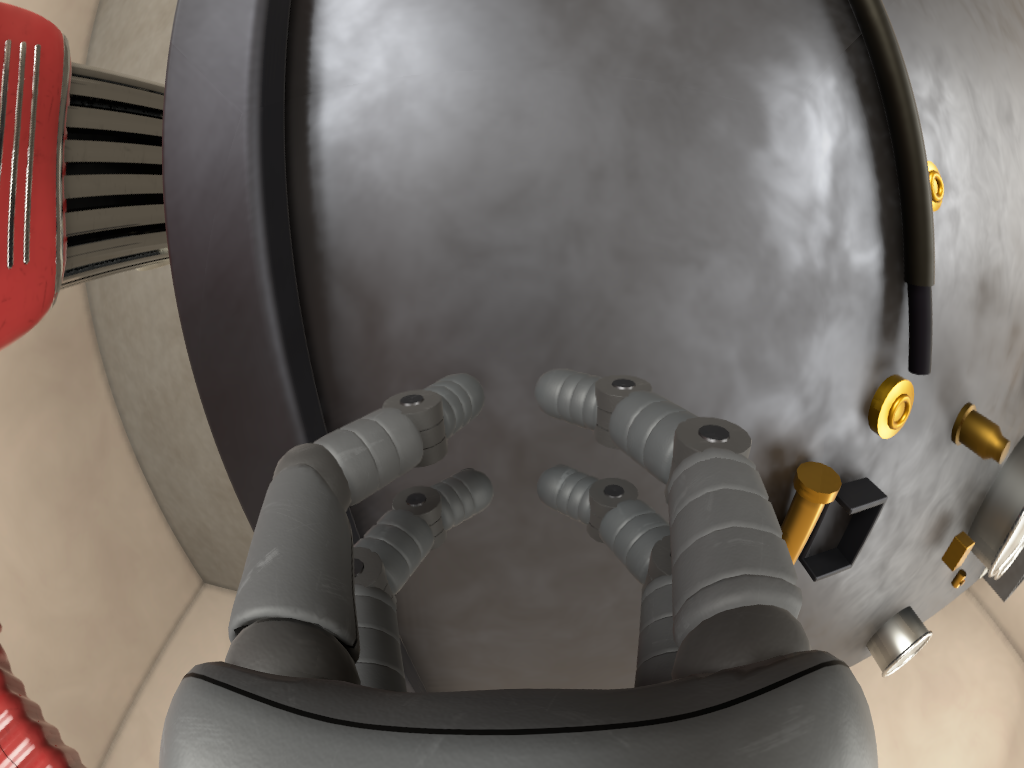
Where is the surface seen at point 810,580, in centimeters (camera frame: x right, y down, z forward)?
(32.7, 21.5, 31.5)

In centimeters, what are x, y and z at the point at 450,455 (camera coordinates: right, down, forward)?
(-3.8, 4.4, 24.2)

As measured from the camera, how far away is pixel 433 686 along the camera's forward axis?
366 millimetres

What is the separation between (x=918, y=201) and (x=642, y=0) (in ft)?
0.741

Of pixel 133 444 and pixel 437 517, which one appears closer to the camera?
pixel 437 517

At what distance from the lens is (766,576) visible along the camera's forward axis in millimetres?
42

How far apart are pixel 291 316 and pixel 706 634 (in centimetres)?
21.8

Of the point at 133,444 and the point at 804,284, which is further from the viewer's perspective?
the point at 133,444

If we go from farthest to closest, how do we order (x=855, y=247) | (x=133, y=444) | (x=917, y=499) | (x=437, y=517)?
(x=133, y=444) > (x=917, y=499) > (x=855, y=247) > (x=437, y=517)

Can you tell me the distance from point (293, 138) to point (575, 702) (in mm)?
250

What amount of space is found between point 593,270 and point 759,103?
0.150 metres

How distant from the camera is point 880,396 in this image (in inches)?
8.84

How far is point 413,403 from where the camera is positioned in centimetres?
10.2

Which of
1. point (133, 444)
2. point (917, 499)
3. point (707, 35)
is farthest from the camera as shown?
point (133, 444)

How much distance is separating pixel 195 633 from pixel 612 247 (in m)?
2.175

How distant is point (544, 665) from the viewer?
0.343m

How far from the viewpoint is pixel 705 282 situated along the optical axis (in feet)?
0.665

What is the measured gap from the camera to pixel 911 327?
19.4 centimetres

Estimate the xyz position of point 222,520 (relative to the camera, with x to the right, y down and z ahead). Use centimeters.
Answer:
(-119.2, 56.2, 128.1)

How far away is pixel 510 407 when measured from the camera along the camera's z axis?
0.755 ft

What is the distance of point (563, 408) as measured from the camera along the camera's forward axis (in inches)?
4.53

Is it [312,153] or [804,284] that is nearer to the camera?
[312,153]

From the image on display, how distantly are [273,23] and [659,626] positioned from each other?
0.968 ft
